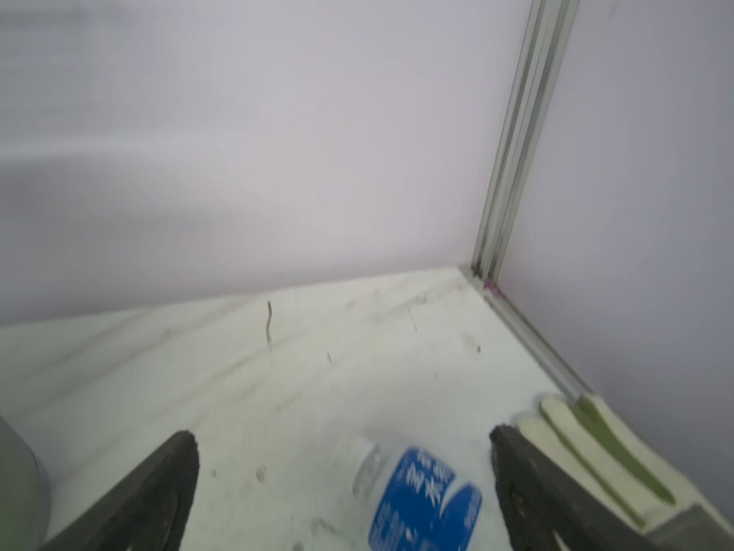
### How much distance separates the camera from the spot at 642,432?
About 0.322m

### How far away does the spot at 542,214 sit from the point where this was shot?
About 0.400m

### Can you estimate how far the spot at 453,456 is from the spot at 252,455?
About 0.164m

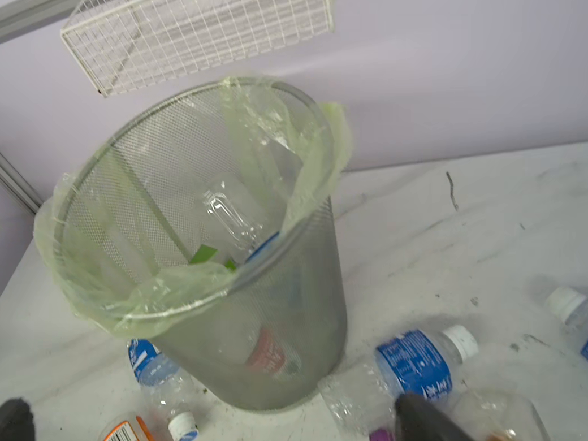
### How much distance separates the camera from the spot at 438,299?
About 0.519m

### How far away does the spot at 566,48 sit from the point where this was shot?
About 0.538m

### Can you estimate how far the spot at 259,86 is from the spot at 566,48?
About 0.396m

